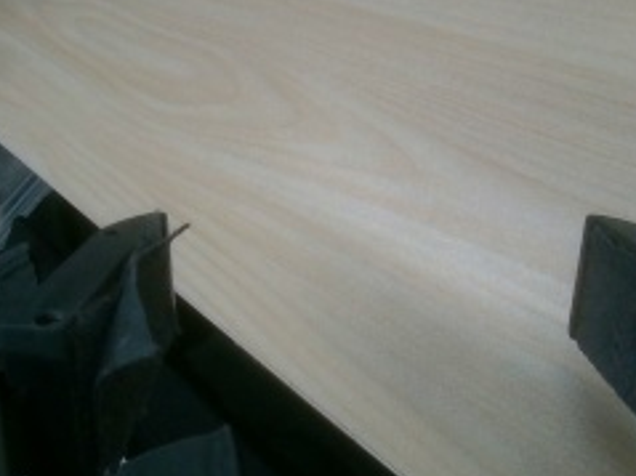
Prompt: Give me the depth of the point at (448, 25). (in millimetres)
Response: The estimated depth of the point at (448, 25) from the camera is 175 mm.

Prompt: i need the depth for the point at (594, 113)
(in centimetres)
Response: The point at (594, 113) lies at roughly 14.3 cm from the camera.

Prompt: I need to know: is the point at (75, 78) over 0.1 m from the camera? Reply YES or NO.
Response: YES

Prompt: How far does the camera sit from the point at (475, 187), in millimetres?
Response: Along the camera's viewing axis, the point at (475, 187) is 148 mm out.

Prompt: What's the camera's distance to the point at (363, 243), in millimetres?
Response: The distance between the lens and the point at (363, 243) is 154 mm.

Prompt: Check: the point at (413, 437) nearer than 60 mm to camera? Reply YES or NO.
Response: NO

